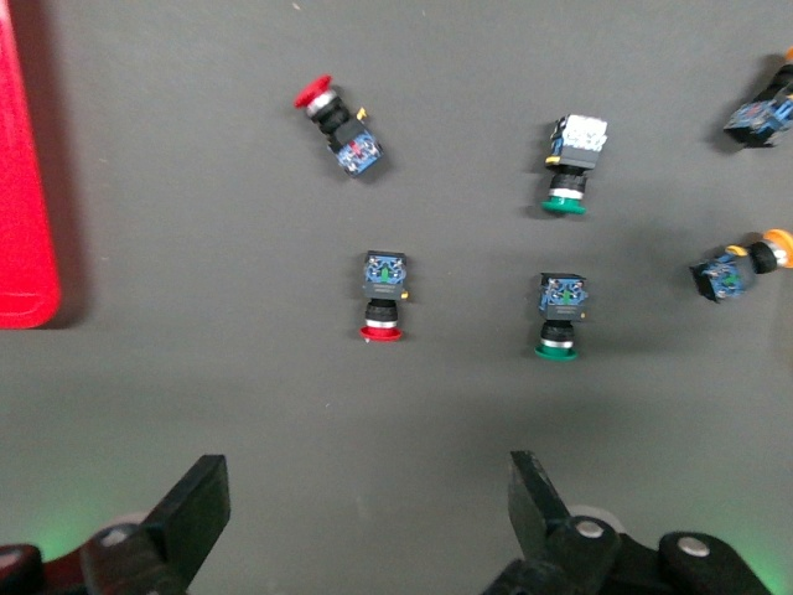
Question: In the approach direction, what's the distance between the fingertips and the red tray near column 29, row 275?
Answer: Estimated 0.275 m.

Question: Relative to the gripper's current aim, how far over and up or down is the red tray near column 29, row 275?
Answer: Slide 0.328 m to the left and 0.063 m up.

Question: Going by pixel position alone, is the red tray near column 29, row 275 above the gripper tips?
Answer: Yes.

